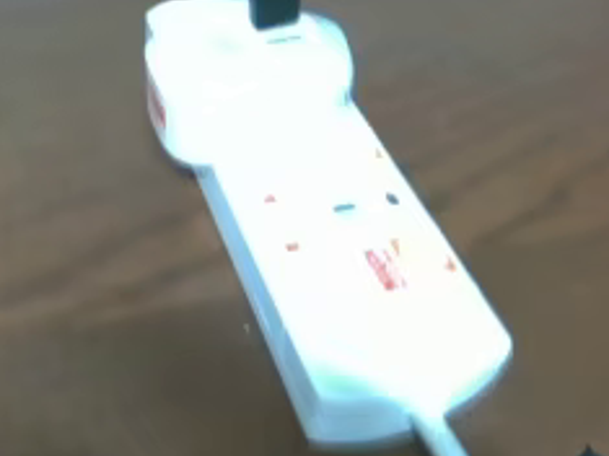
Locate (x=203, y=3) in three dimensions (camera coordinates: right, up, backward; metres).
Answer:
(-0.044, 0.096, -0.364)

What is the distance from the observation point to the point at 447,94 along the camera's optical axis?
38.4 cm

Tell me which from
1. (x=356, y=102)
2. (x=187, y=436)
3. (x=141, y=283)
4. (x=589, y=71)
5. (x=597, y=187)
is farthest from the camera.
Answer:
(x=589, y=71)

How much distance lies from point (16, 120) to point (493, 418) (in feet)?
0.716

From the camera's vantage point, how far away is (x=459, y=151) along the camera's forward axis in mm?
357

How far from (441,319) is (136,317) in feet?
0.318

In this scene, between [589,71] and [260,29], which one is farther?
[589,71]

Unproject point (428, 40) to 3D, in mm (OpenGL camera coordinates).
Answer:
(54, 86, -413)

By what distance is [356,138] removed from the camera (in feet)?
1.041

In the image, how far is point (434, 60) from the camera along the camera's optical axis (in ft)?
1.316

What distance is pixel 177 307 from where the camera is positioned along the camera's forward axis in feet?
0.932

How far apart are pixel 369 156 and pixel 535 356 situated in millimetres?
86

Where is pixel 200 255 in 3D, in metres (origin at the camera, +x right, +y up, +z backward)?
(-0.038, -0.010, -0.302)

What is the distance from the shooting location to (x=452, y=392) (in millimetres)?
252

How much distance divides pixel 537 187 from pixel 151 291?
0.507 ft

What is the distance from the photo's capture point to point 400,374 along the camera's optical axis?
0.245 meters

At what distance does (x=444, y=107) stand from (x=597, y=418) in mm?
152

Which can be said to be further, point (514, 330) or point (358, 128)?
point (358, 128)

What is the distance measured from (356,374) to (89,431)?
8.1 cm

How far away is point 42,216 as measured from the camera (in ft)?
1.006

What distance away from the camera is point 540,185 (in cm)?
34.8

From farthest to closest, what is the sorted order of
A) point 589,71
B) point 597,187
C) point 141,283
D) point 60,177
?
1. point 589,71
2. point 597,187
3. point 60,177
4. point 141,283

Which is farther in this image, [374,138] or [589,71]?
[589,71]
